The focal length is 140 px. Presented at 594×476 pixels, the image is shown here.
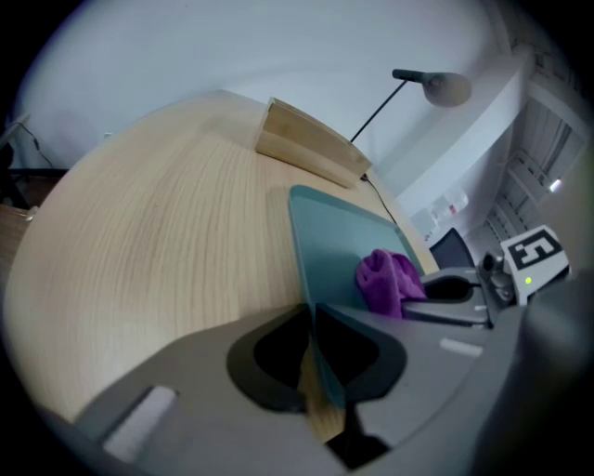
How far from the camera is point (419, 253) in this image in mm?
352

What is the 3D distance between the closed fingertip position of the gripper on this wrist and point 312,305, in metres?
0.009

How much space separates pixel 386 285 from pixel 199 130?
329 mm

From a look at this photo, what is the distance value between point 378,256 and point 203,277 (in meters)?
0.157

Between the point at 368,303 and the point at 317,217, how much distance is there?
12.3cm

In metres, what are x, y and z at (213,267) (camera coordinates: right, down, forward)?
(-0.060, 0.022, 0.090)

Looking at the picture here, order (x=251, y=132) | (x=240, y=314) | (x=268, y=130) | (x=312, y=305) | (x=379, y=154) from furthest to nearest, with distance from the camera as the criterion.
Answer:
(x=379, y=154)
(x=251, y=132)
(x=268, y=130)
(x=312, y=305)
(x=240, y=314)

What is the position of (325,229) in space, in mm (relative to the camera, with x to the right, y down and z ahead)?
(35, -9, 178)

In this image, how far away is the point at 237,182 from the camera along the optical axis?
0.483 feet

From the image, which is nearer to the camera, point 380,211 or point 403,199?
point 380,211

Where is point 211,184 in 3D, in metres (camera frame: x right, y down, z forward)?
(-0.090, -0.054, 0.127)

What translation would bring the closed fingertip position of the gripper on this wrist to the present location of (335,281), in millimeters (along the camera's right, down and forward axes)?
(30, -7, 29)

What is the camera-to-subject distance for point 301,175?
235 mm

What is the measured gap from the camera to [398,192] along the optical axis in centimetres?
86.9

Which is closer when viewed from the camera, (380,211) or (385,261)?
(385,261)

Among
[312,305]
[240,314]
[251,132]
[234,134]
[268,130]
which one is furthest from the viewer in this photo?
[251,132]

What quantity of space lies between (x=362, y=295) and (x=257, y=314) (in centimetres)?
11.4

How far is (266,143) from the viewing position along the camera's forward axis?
0.639 ft

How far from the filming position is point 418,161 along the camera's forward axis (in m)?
0.740

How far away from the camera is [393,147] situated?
77.7 centimetres

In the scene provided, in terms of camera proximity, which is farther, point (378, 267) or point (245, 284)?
point (378, 267)

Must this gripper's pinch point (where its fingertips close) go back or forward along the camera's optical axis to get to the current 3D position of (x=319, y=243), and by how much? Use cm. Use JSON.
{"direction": "forward", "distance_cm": 4.8}

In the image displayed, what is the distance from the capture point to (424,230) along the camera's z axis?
115.0cm

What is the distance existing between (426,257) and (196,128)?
2.268 ft

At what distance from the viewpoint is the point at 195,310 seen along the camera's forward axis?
0.228 ft

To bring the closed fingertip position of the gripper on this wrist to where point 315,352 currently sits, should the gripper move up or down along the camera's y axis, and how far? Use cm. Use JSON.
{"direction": "down", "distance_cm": 5.0}

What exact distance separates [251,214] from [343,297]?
0.415ft
